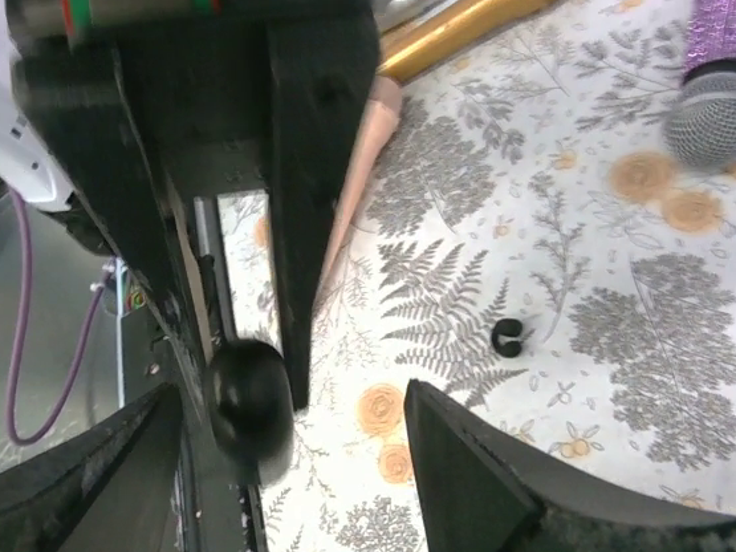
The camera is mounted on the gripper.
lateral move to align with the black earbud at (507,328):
14.2 cm to the right.
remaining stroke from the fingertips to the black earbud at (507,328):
16.1 cm.
